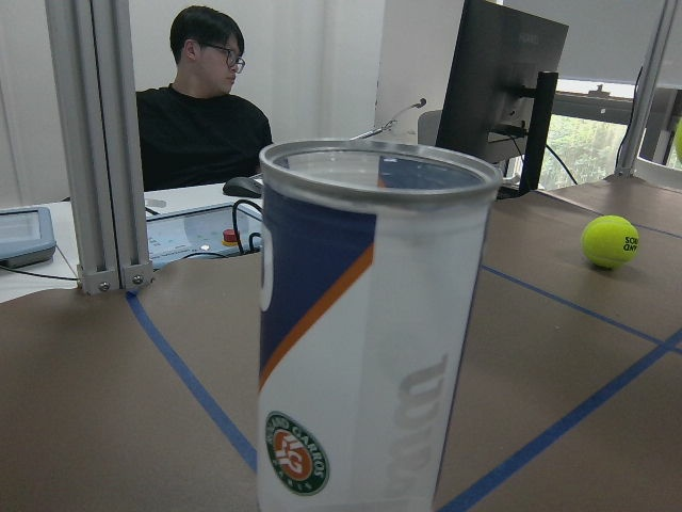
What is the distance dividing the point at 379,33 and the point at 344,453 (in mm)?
2290

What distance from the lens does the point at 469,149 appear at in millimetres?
1028

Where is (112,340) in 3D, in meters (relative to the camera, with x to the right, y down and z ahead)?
(-0.197, 0.071, 0.426)

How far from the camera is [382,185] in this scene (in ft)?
0.608

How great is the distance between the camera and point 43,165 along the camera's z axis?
213.3 centimetres

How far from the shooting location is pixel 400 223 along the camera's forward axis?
12.7 cm

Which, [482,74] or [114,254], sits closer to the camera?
[114,254]

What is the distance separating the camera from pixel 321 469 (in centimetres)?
16.1

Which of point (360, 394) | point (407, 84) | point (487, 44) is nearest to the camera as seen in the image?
point (360, 394)

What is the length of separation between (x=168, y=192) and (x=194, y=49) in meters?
0.482

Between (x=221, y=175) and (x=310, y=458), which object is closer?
(x=310, y=458)

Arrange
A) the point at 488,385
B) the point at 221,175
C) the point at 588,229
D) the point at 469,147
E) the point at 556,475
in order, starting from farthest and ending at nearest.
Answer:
the point at 221,175 > the point at 469,147 > the point at 588,229 > the point at 488,385 > the point at 556,475

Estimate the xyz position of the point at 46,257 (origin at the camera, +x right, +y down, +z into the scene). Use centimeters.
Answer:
(-47.9, -0.1, 80.2)

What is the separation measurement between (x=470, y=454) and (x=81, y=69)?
1.426 ft

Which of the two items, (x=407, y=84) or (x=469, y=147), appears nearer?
(x=469, y=147)

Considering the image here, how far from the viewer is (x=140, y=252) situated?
50.6 cm

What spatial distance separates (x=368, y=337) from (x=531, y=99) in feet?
3.862

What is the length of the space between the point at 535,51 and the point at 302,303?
115.8 cm

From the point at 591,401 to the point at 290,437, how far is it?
31.9 centimetres

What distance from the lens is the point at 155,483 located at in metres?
0.292

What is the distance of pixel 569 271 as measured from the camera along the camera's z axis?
2.080 ft

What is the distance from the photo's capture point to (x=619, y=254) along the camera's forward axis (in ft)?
2.053

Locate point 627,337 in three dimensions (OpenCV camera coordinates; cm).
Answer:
(28.3, 7.9, 48.8)
